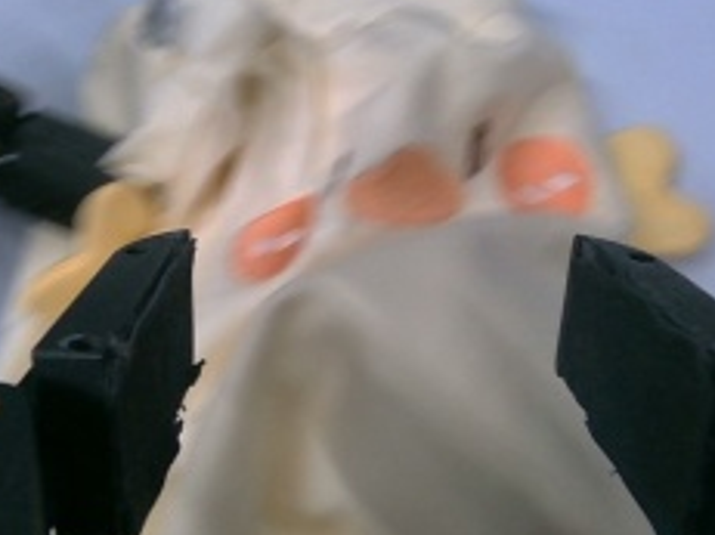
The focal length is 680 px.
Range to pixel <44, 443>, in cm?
About 6.8 cm from the camera.
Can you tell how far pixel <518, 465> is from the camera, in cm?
Close to 12.1 cm.
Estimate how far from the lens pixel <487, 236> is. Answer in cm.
Somewhere near 15.2 cm.
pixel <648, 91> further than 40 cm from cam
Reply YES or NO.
NO
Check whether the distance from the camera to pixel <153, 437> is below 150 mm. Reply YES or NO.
YES
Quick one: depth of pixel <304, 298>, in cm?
It's 12.3 cm away.
